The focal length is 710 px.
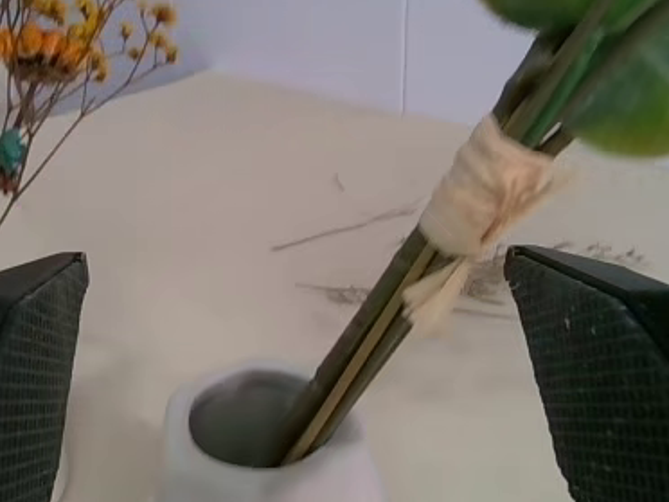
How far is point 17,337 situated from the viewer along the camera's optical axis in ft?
0.234

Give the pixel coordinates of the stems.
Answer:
(398,310)

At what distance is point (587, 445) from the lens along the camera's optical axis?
8.7cm

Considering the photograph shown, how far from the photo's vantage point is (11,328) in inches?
2.76

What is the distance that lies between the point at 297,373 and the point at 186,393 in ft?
0.091

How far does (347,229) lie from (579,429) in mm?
493

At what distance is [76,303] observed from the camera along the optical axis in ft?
0.320

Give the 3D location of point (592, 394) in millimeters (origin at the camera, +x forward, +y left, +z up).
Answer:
(86, -29, -16)

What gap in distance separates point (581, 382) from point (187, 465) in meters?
0.084

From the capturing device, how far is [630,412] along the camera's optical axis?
7.8 cm

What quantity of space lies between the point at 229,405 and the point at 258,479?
26 millimetres

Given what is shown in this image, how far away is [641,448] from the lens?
7.6cm

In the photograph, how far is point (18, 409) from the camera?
0.232ft

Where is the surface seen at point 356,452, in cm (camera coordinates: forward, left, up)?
(14.8, -0.4, -4.1)

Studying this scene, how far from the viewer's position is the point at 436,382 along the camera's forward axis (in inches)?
15.69
